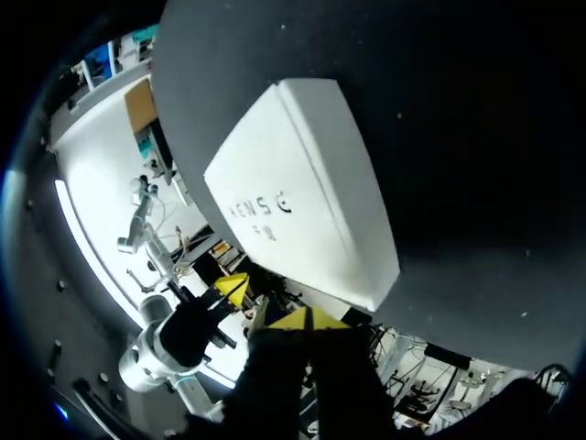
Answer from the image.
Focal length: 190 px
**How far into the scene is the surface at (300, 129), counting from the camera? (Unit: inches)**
2.9 in

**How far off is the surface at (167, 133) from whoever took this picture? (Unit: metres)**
0.459 m

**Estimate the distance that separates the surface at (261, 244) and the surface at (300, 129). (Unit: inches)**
5.6 in

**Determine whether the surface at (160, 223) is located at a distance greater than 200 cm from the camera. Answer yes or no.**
yes

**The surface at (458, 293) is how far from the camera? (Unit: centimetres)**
10.0 cm

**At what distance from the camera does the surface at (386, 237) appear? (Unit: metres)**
0.114 m

